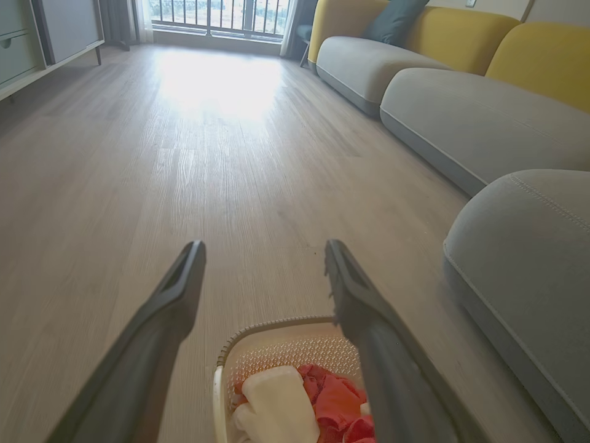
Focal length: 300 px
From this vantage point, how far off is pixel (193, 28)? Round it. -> I'd estimate 316 cm.
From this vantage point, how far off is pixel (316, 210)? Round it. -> I'd estimate 100 cm.
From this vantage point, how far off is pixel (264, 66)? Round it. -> I'd estimate 275 cm.
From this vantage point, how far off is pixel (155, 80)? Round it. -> I'd estimate 196 cm.
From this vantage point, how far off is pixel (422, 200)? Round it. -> I'd estimate 116 cm.
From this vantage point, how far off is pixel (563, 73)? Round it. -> I'd estimate 134 cm.
